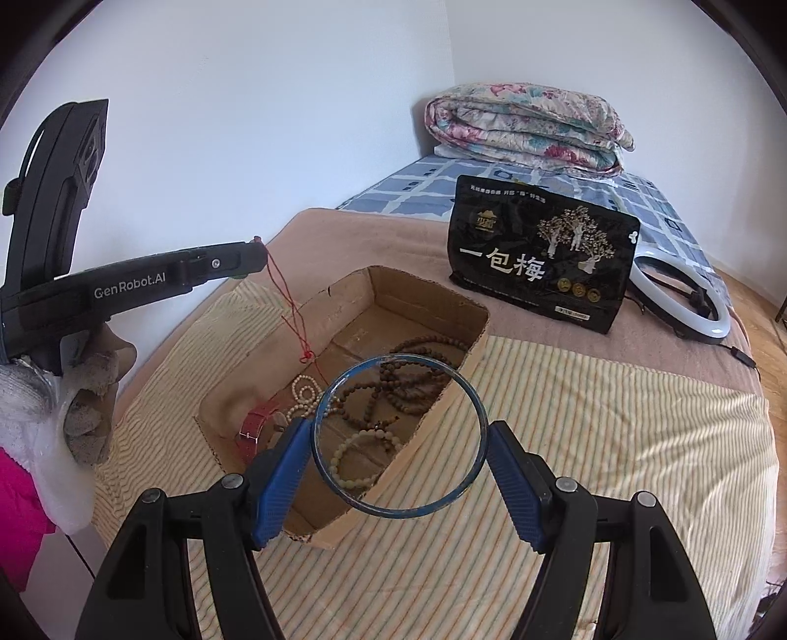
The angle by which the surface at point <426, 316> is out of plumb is 16°.
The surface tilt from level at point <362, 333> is 2°.
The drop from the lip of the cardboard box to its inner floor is 55 millimeters.
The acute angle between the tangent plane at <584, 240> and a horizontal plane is 79°.
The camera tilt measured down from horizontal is 44°.
